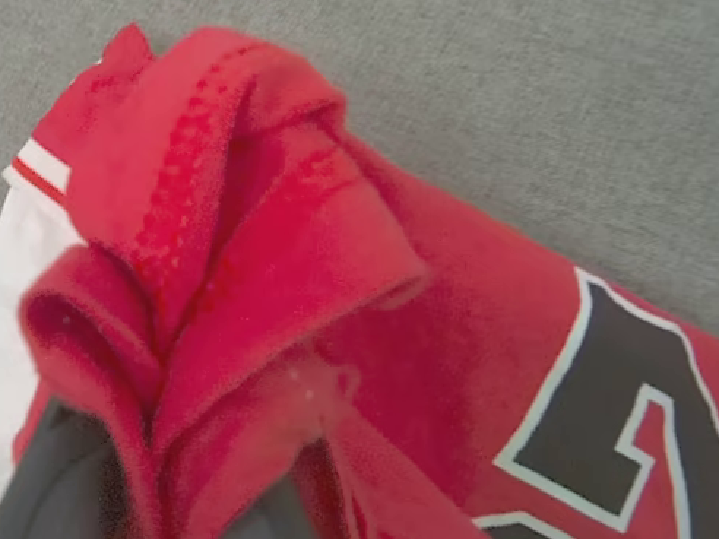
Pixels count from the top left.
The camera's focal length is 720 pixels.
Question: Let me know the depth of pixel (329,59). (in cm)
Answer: 23.4cm

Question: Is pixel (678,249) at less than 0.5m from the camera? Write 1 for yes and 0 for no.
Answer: 1

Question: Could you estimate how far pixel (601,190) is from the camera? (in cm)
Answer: 22.0cm

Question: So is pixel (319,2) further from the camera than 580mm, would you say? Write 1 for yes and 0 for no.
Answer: 0

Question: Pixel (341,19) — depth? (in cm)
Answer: 23.8cm

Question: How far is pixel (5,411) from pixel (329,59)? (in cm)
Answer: 14.9cm

